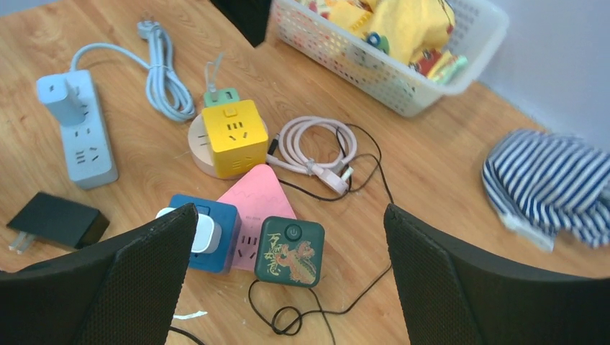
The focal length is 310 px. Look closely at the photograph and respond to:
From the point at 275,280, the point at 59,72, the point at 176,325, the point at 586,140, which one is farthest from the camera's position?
the point at 586,140

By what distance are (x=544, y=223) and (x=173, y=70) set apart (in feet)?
1.791

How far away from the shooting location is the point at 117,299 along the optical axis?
0.086m

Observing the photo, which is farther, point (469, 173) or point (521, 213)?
point (469, 173)

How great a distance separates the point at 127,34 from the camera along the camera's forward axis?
500 mm

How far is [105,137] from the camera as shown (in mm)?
372

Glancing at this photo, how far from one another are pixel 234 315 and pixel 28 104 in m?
0.390

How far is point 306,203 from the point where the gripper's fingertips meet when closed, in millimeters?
245

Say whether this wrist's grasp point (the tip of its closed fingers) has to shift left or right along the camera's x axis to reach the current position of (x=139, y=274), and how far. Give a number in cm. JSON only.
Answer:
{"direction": "left", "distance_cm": 4.5}

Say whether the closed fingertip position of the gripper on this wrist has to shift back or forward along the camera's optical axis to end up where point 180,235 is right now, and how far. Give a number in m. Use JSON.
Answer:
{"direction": "back", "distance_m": 0.019}

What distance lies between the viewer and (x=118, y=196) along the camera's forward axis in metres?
0.362

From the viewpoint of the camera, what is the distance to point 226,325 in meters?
0.310

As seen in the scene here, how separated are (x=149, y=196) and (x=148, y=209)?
17 mm

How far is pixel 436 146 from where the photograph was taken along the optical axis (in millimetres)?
473

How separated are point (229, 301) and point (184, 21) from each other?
1.542 feet

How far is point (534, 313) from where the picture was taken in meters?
0.053

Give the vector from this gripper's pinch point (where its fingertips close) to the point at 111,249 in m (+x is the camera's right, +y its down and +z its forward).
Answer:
(-0.050, 0.003, -0.059)

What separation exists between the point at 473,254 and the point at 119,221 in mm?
367

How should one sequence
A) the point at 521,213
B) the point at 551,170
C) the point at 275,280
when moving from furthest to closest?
the point at 521,213, the point at 551,170, the point at 275,280

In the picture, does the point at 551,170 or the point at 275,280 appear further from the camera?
the point at 551,170

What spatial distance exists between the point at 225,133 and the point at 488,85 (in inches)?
20.85

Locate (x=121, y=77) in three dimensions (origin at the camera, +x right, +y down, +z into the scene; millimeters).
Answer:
(-266, -137, 453)

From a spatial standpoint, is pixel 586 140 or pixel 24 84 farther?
pixel 586 140

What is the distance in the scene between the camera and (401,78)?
1.364ft

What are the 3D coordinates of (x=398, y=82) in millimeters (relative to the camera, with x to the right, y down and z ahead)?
(132, -122, 425)

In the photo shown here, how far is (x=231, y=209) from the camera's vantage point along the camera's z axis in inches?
10.78

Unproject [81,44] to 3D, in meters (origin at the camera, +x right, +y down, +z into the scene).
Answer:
(-0.342, -0.195, 0.475)
